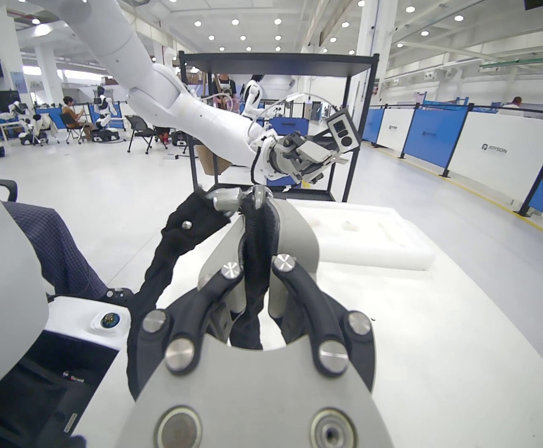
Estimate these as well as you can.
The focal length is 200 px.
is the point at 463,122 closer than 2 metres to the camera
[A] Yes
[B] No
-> B
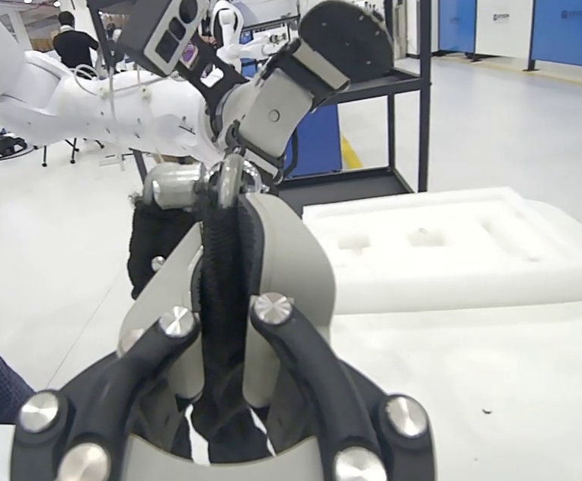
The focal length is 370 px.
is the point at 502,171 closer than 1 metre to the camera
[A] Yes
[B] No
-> B
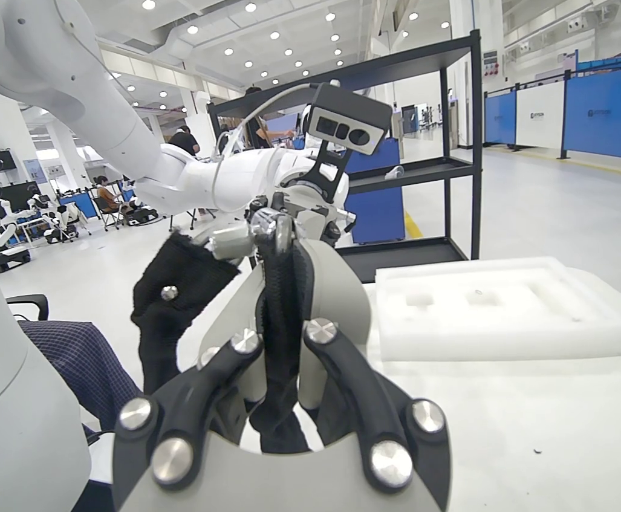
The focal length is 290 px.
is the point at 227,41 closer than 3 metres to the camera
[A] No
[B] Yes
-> A
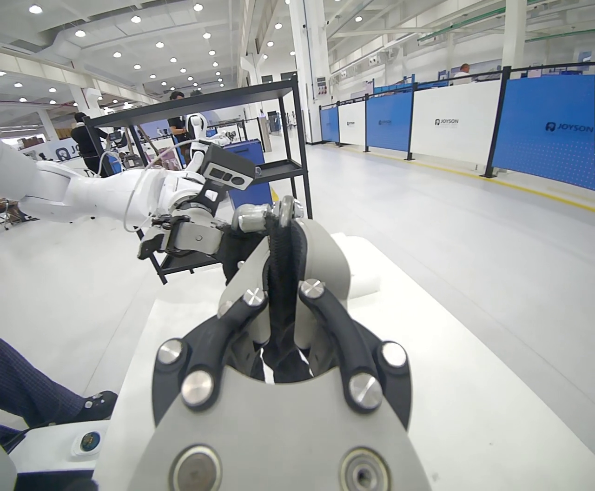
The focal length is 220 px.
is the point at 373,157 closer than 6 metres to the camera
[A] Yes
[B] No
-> A
